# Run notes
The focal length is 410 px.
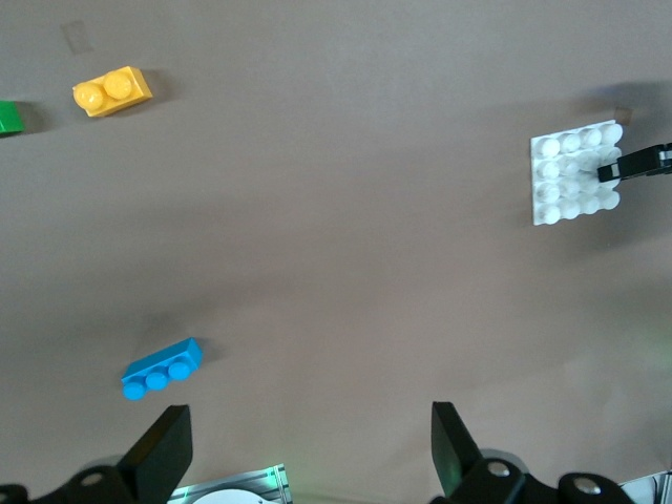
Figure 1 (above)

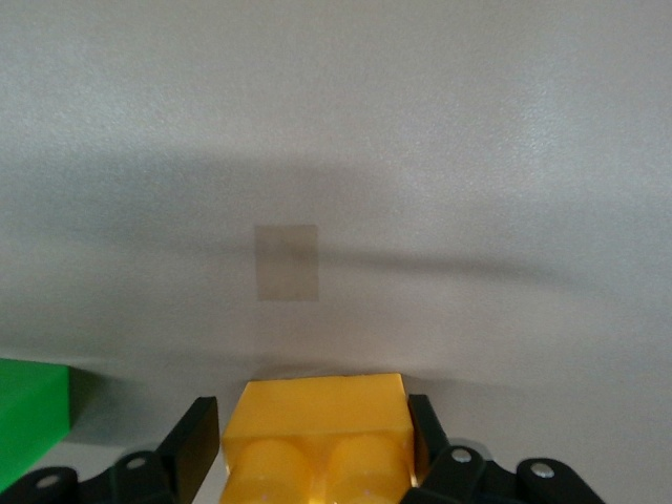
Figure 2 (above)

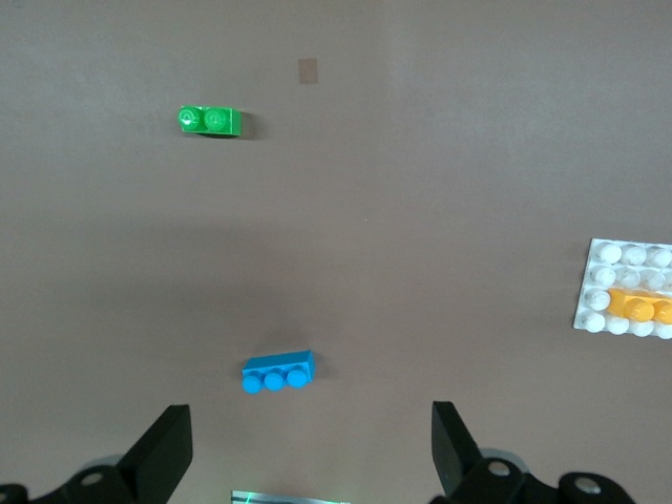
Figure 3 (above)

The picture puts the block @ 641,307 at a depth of 50 cm.
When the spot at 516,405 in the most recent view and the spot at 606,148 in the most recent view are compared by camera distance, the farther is the spot at 516,405 in the most recent view.
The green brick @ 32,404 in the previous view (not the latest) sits 15 cm from the camera.
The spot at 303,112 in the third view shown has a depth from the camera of 52 cm.
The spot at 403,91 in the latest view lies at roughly 51 cm from the camera.
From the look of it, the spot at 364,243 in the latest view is 55 cm from the camera.
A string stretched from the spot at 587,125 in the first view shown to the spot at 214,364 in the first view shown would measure 63 cm.
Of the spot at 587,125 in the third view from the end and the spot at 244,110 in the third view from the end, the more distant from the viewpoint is the spot at 587,125 in the third view from the end.
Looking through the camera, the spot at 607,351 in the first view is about 71 cm away.
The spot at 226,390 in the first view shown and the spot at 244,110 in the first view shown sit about 40 cm from each other.
